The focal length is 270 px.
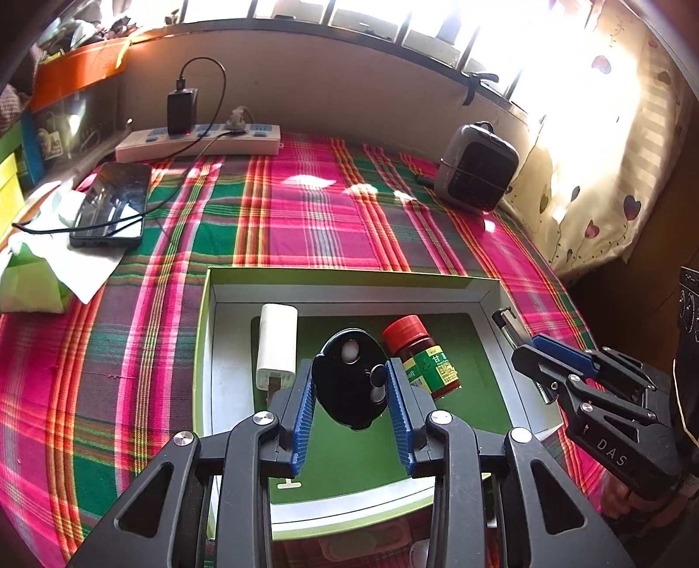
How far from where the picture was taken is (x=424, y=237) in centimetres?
30.0

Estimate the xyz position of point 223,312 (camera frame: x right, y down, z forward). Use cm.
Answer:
(-8.4, 1.0, 16.8)

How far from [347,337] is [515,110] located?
67.3cm

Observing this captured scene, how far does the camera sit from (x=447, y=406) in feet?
0.56

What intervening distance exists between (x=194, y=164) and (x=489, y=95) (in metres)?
0.58

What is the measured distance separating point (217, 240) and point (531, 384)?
297mm

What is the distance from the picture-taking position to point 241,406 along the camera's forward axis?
0.442 feet

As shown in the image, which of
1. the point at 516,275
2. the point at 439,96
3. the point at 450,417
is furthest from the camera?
the point at 439,96

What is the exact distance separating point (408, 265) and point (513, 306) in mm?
109

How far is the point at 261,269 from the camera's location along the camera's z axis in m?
0.16

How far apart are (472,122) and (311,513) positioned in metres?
0.67

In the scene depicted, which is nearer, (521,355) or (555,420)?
(521,355)

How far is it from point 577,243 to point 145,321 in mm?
778

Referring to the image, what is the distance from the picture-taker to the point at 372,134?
465mm

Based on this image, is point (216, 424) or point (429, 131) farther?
point (429, 131)

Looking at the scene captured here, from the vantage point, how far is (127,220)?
0.17 m

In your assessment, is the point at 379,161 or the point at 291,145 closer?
the point at 291,145

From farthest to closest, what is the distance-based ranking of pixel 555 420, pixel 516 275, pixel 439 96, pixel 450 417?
pixel 439 96 → pixel 516 275 → pixel 555 420 → pixel 450 417

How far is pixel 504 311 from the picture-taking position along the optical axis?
0.17m

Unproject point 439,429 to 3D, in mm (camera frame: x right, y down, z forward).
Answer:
(27, 39, 70)

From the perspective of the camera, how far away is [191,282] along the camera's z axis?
0.17 metres

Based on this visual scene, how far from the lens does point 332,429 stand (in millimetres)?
142

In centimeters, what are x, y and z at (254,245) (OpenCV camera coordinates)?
(-8.0, -4.3, 21.5)
